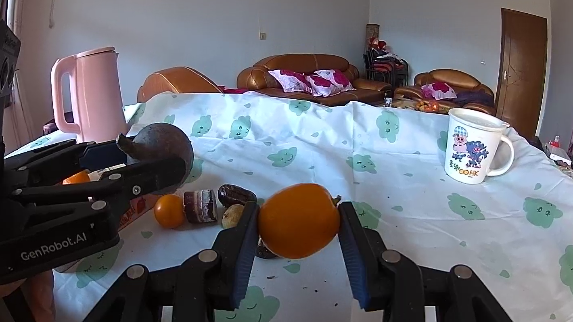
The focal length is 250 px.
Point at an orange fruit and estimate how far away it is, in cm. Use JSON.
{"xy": [298, 221], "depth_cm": 10.3}
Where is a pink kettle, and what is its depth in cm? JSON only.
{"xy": [94, 93], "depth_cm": 39.4}
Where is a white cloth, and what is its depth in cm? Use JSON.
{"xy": [475, 230], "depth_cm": 21.2}
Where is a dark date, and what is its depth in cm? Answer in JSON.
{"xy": [237, 194], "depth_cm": 24.4}
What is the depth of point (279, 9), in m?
2.97
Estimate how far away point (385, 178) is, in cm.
32.8
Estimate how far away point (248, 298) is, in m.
0.16
